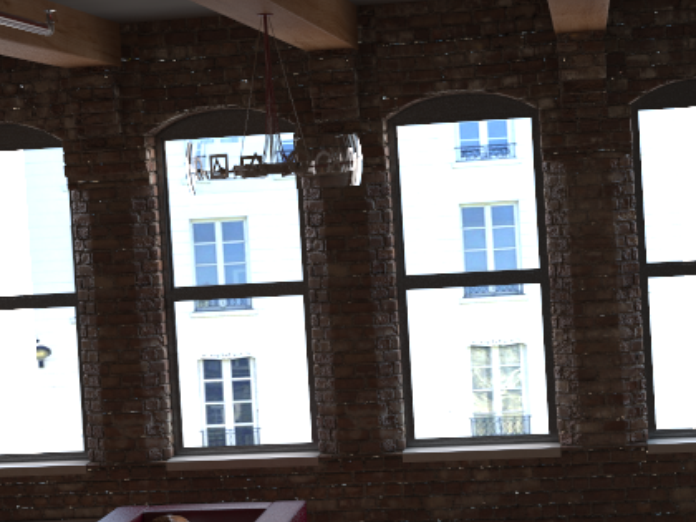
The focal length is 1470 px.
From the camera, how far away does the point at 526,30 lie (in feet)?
28.2

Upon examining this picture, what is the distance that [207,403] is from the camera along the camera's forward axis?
30.4 feet

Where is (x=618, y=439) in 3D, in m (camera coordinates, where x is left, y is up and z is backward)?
(-1.61, -1.06, -8.69)

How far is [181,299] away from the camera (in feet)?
30.3

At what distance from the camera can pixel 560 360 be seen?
877 centimetres

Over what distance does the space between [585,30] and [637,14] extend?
0.38 meters

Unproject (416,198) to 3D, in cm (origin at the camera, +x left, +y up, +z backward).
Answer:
(-42, 39, -900)

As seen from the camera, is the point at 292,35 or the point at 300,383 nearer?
the point at 292,35

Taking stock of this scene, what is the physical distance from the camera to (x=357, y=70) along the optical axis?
8731 millimetres

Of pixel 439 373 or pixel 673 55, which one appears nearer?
pixel 673 55

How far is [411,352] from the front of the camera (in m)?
9.04

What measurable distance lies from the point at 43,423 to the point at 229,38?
2.72m

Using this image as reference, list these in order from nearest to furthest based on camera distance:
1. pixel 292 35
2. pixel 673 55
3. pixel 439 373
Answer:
pixel 292 35 → pixel 673 55 → pixel 439 373

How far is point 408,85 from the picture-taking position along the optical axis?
873 cm

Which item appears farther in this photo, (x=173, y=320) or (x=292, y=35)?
(x=173, y=320)

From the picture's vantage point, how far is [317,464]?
29.5 ft

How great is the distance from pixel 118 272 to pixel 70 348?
0.64m

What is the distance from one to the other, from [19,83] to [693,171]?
416 centimetres

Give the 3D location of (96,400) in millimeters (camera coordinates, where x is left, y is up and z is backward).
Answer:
(1557, -862, -9228)

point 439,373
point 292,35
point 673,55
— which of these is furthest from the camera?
point 439,373

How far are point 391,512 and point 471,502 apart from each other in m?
0.49

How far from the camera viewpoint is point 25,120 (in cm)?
912

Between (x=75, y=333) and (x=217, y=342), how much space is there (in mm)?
921
